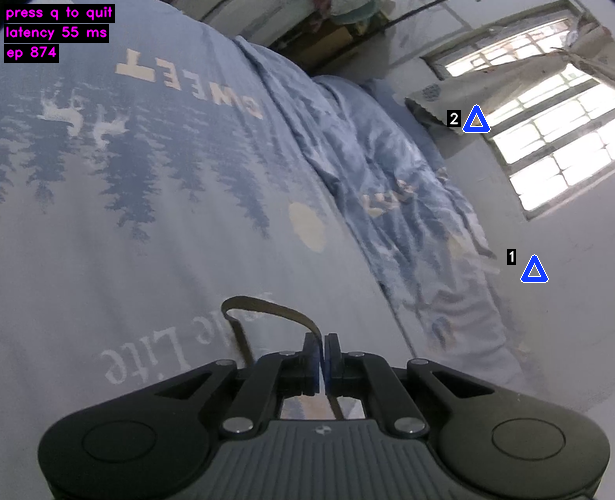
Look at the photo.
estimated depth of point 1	1.040 m
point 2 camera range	1.031 m
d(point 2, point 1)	0.729 m
